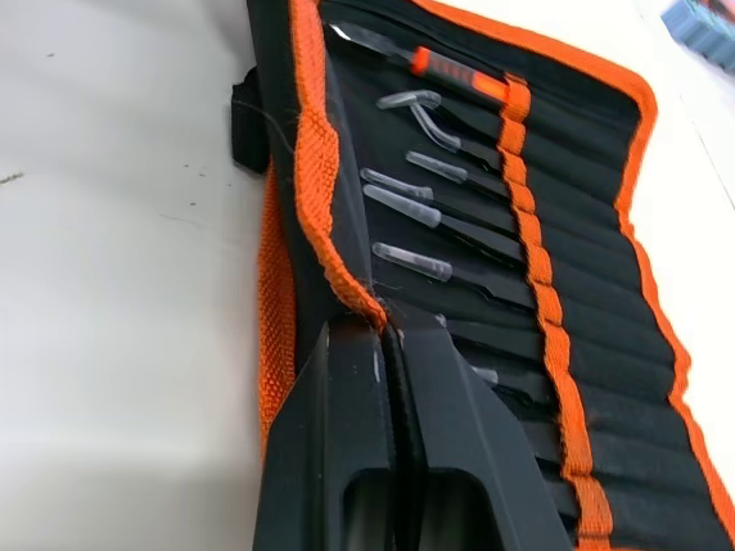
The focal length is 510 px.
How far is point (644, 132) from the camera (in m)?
0.220
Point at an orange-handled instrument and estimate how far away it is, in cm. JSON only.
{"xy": [428, 63], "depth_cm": 18.4}
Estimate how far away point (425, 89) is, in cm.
18.4
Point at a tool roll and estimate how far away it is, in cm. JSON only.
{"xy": [456, 152], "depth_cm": 18.0}
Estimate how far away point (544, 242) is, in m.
0.178
